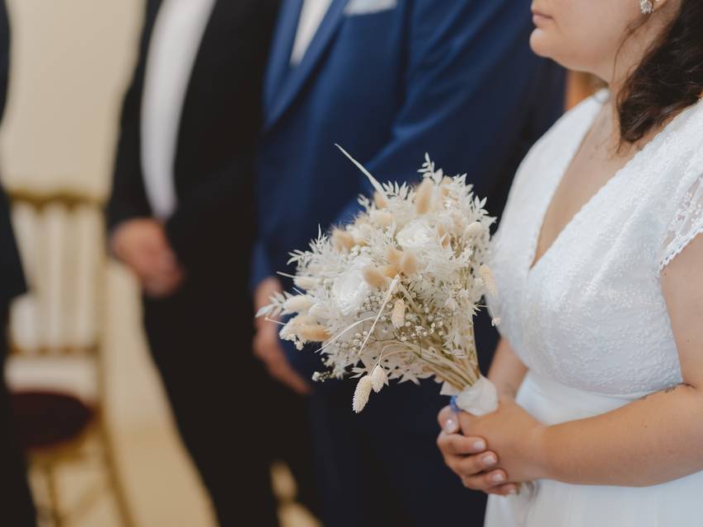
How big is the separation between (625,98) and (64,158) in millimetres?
3068

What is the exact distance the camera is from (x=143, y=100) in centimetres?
258

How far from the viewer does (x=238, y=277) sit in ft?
8.72

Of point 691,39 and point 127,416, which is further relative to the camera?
point 127,416

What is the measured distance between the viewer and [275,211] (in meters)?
2.12

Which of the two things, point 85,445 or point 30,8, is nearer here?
point 85,445

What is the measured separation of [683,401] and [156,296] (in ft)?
5.98

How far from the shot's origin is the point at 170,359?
262 cm

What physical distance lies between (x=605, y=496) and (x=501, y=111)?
83cm

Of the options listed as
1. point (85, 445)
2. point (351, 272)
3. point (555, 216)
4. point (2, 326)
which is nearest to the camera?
point (351, 272)

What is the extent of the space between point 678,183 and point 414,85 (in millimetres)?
815

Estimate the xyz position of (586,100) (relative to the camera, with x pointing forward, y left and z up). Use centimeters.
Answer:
(157, -41, 28)

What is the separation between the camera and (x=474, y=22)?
1.75m

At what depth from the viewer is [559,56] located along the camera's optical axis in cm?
127

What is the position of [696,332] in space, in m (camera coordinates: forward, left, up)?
(1.06, -0.40, -0.08)

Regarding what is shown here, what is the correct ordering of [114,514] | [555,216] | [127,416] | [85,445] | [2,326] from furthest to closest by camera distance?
1. [127,416]
2. [114,514]
3. [85,445]
4. [2,326]
5. [555,216]

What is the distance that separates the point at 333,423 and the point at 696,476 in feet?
3.26

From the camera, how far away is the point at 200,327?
8.63 ft

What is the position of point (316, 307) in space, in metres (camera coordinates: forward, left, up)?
(1.13, 0.04, -0.06)

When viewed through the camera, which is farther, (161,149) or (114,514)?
(114,514)

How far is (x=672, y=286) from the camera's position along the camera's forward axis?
3.56ft

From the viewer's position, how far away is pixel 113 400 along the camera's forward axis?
159 inches

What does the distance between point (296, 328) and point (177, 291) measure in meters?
1.52
